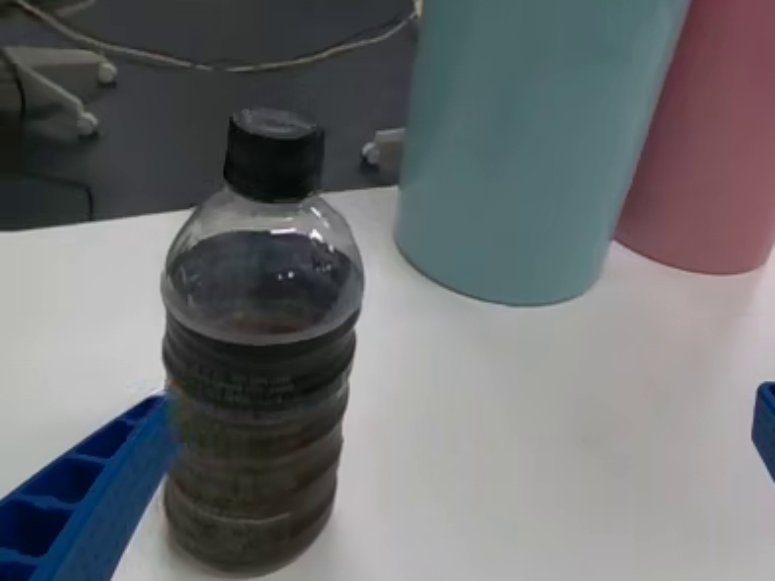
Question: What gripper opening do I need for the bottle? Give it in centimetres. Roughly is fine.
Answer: 6

